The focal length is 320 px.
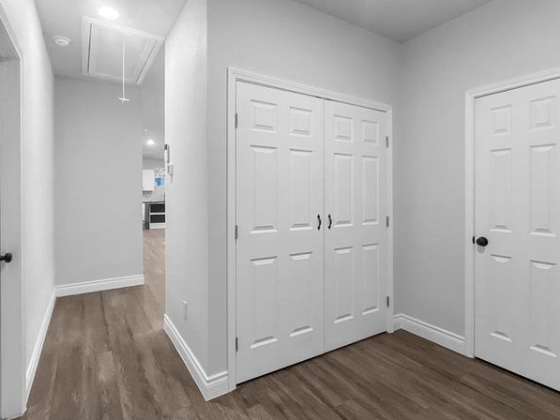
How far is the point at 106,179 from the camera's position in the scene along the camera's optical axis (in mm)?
4349

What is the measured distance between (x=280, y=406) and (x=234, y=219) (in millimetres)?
1206

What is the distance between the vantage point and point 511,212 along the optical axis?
2405 millimetres

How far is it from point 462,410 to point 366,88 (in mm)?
2508

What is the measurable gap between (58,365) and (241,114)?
234 centimetres

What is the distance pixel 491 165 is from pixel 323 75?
1517mm

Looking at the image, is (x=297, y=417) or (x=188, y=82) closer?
(x=297, y=417)

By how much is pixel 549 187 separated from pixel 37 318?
3.99 metres

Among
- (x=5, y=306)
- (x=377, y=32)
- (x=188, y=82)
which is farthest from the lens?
(x=377, y=32)

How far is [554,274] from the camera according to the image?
7.23ft

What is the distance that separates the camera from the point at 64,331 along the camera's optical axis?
318 cm

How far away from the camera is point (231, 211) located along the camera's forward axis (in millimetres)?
2224

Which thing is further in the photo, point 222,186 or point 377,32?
point 377,32

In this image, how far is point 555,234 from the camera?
2185mm

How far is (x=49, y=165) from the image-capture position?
3.44m

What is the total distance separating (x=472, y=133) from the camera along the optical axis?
2.60 m

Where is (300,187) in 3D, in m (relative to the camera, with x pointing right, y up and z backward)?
(0.16, 0.19, -2.51)

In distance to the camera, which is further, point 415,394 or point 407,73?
point 407,73

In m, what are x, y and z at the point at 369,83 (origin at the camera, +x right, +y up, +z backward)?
(0.82, 1.17, -2.90)

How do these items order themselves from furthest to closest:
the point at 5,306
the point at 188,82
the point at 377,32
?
the point at 377,32 → the point at 188,82 → the point at 5,306

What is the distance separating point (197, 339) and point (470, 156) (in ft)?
8.41

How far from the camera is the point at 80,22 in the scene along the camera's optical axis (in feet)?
9.00

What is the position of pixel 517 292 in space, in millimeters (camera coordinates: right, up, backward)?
(1764, -608, -2406)
